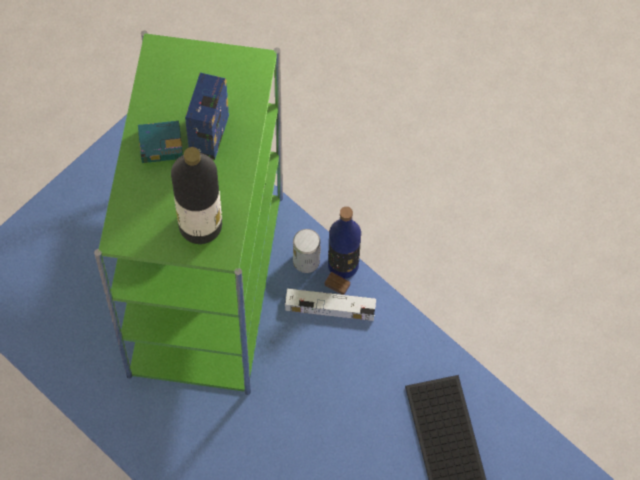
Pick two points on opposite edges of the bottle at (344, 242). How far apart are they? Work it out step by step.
Real size ≈ 7.2 cm
Endpoints: (329, 242), (360, 242)
Size in the image = 360 - 329 = 31 px
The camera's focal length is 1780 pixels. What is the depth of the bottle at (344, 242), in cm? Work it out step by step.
Depth = focal length * real size / size in the image = 1780 * 7.2 / 31 = 413.4 cm
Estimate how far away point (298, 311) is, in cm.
428.0
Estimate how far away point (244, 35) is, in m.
5.66
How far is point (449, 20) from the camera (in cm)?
568.6
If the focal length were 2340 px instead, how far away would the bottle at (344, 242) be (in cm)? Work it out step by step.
Depth = focal length * real size / size in the image = 2340 * 7.2 / 31 = 543.5 cm
